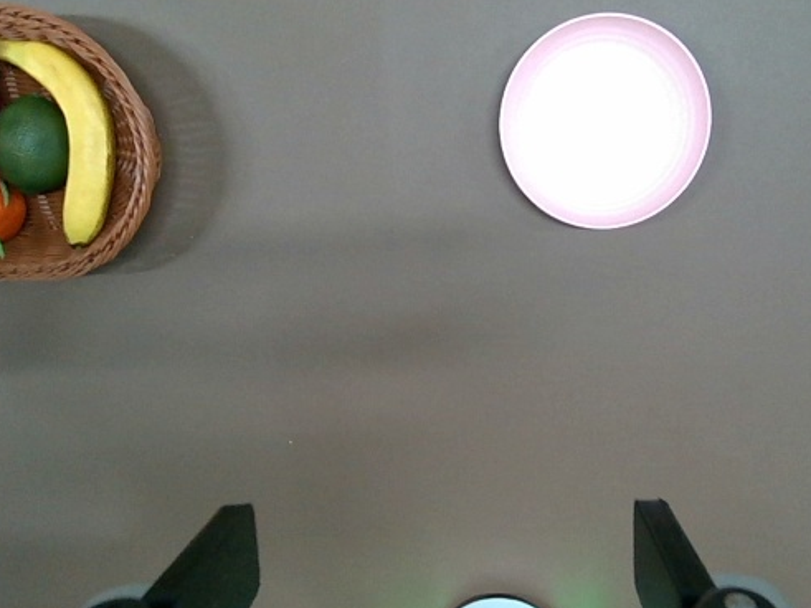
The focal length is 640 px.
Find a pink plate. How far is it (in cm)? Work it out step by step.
Position in the image: (607, 103)
Endpoints: (528, 197), (681, 43)
Span in the image = √((681 − 528)² + (197 − 43)²) = 217 px
Actual span ≈ 19.7 cm
Distance from the camera = focal length × actual span / span in the image = 640 × 19.7 / 217 = 58.1 cm
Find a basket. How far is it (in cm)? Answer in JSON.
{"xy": [42, 255], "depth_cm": 63.2}
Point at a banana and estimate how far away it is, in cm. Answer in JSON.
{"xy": [56, 70], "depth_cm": 55.5}
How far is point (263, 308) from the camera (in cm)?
67.5
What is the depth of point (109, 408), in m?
0.710
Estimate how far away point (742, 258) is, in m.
0.641
